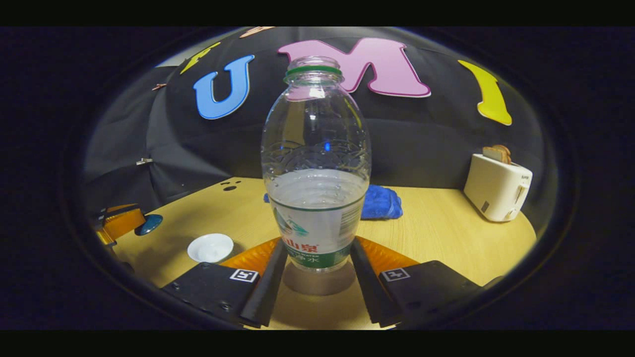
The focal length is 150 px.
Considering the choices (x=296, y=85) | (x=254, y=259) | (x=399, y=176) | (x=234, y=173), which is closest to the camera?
(x=296, y=85)

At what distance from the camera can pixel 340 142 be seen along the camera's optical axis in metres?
0.071

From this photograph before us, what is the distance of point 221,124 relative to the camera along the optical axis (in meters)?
0.443

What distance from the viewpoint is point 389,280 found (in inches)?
2.40

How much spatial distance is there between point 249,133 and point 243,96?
19.0cm

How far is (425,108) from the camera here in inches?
10.95

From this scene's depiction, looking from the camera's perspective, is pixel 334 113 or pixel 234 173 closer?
pixel 334 113

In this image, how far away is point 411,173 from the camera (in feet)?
1.329

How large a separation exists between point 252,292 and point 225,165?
0.640m

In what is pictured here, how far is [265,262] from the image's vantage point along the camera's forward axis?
94 millimetres

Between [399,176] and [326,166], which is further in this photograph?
[399,176]

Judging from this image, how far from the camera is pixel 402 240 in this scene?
0.696 ft

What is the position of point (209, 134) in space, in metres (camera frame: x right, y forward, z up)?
(-0.451, 0.444, 0.263)

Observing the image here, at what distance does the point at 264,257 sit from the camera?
0.331 feet

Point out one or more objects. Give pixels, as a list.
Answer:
- lid (149,224)
- round brown coaster (317,283)
- white toaster (498,186)
- teacup (210,247)
- clear water bottle (316,198)

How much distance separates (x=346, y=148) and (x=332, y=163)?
12 mm

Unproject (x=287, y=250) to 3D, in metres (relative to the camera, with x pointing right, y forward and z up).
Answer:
(-0.027, 0.124, -0.061)

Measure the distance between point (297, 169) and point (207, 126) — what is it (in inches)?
24.91
